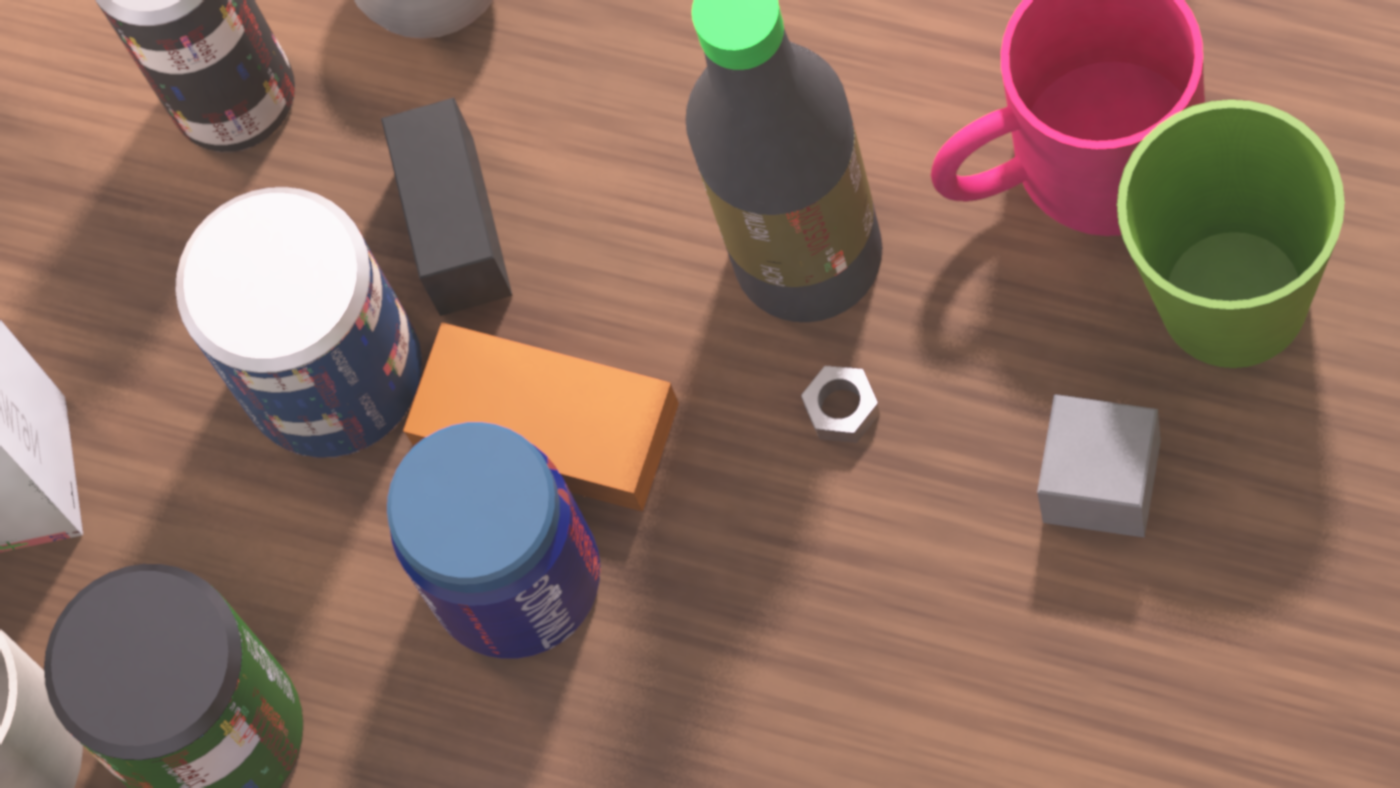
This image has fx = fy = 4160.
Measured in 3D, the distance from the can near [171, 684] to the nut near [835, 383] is 1.0 feet.
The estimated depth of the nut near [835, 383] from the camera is 5.3 feet.
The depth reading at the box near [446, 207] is 5.3 feet.
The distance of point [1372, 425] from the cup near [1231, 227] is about 0.3 feet.
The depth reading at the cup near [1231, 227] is 5.3 feet.
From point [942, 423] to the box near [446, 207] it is 0.7 feet.
